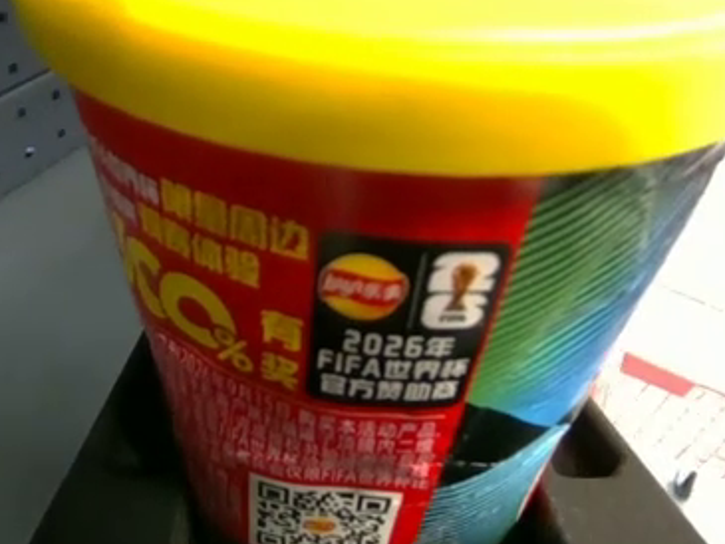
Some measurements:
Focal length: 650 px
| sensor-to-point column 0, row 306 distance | 0.282 metres |
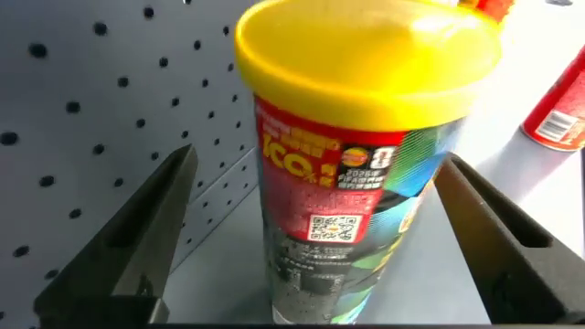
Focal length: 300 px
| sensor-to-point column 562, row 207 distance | 0.297 metres |
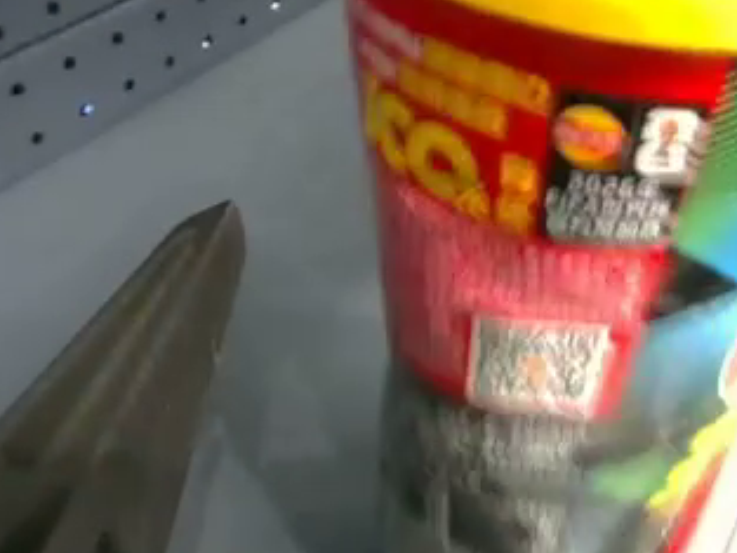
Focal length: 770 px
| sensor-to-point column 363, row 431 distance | 0.264 metres |
